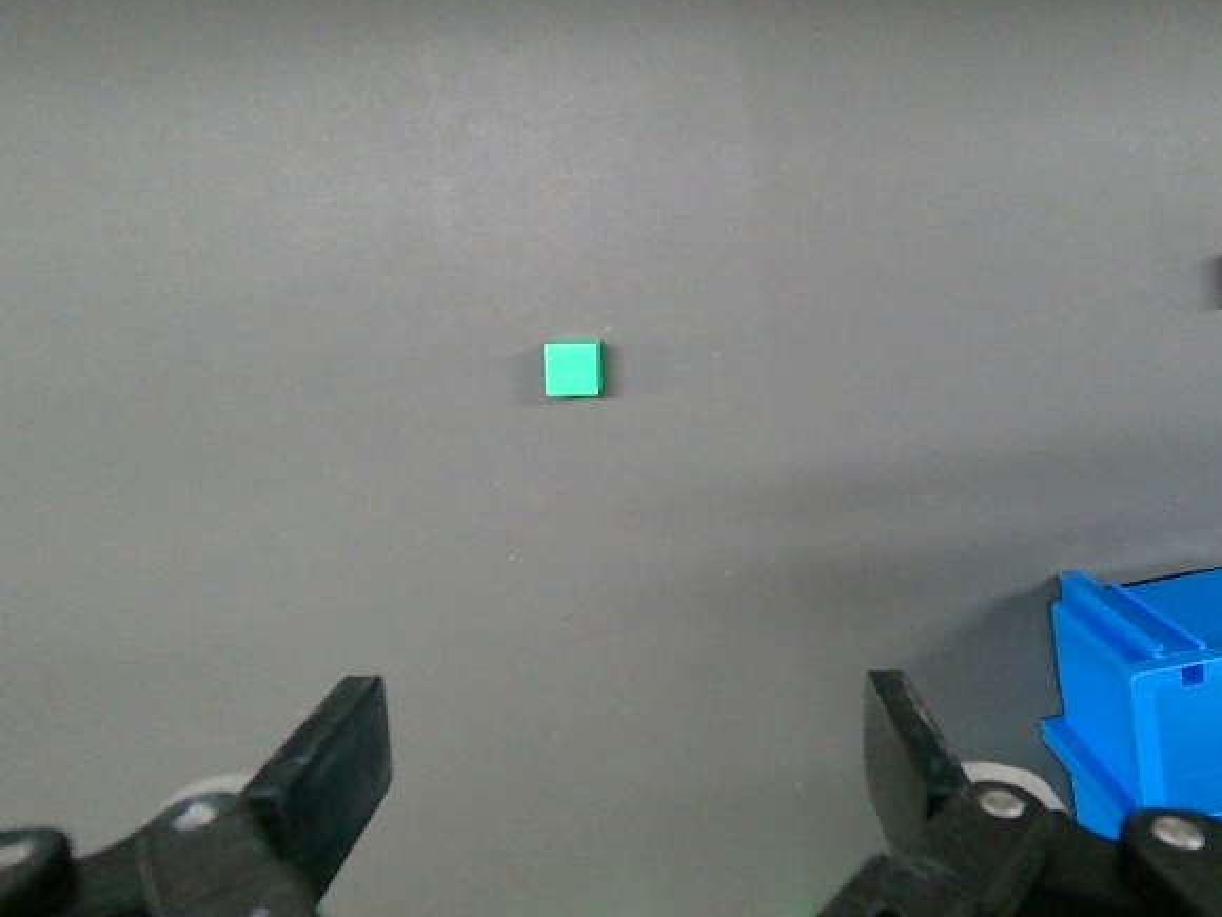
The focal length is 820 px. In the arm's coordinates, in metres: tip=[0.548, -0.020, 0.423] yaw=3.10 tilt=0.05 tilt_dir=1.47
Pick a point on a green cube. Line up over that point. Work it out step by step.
Green cube: at (574, 363)
Where the gripper would land: (668, 427)
Gap right in the picture ≈ -0.062 m
Gap up in the picture ≈ 0.048 m
Picture right, in the arm's axes = (cos(yaw), sin(yaw)) = (cos(3.10), sin(3.10)) = (-0.999, 0.042)
Picture up, in the arm's axes = (-sin(yaw), cos(yaw)) = (-0.042, -0.999)
Move = gap right * picture right + gap up * picture up = -0.062 * (-0.999, 0.042) + 0.048 * (-0.042, -0.999) = (0.060, -0.051) m
New position = tip + move = (0.548, -0.020) + (0.060, -0.051) = (0.608, -0.071) m
Distance to move = sqrt(0.060^2 + (-0.051)^2) = 0.079 m
Already lined up (within 0.02 m)? 0.079 >= 0.02, so no
